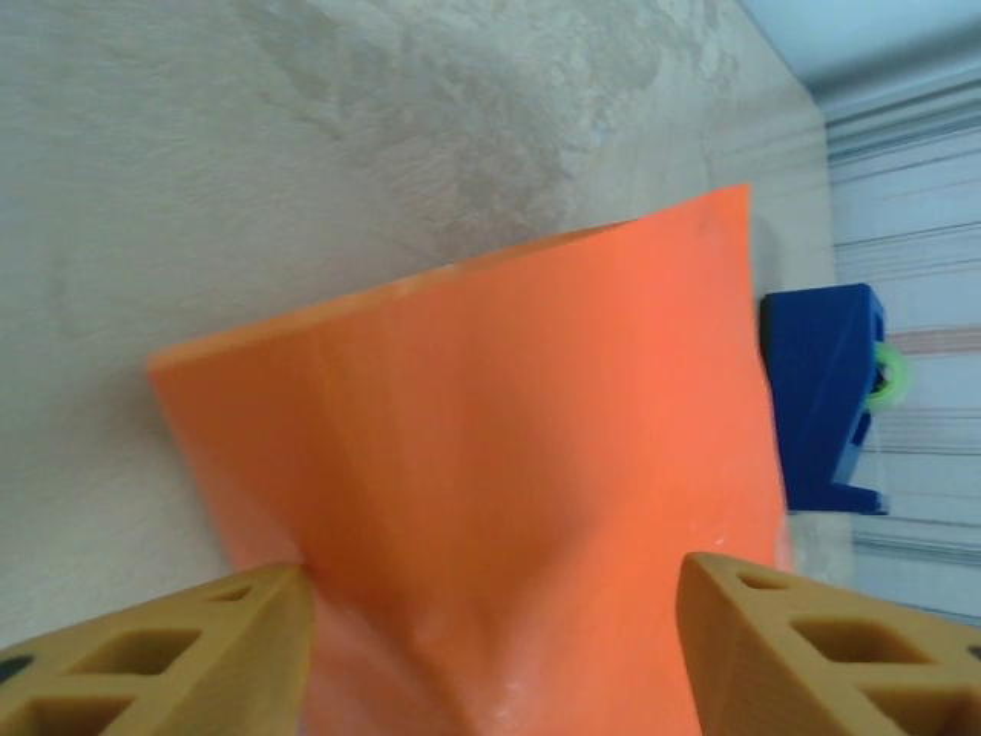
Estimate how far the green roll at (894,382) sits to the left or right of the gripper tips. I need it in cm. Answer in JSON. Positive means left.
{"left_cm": -26.3}
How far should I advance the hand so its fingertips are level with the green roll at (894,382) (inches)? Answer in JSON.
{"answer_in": 10.7}
